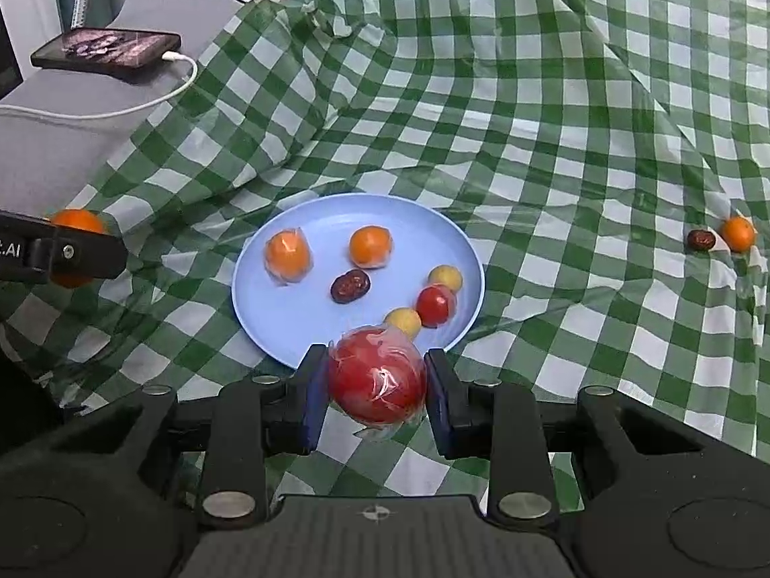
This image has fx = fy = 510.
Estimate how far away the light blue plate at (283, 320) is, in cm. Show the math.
Real span ≈ 19.8 cm
Edge pixels: (232, 291), (479, 261)
Span in pixels = √((479 - 232)² + (291 - 261)²) = 249 px
Distance = focal length · real span / span in pixels = 510 · 19.8 / 249 = 40.6 cm
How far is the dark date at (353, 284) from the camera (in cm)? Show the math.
Real span ≈ 3.2 cm
Edge pixels: (331, 296), (368, 277)
Span in pixels = √((368 - 331)² + (296 - 277)²) = 42 px
Distance = focal length · real span / span in pixels = 510 · 3.2 / 42 = 38.9 cm
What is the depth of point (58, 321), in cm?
29.9
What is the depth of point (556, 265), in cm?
42.5
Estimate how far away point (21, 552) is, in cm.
3.8
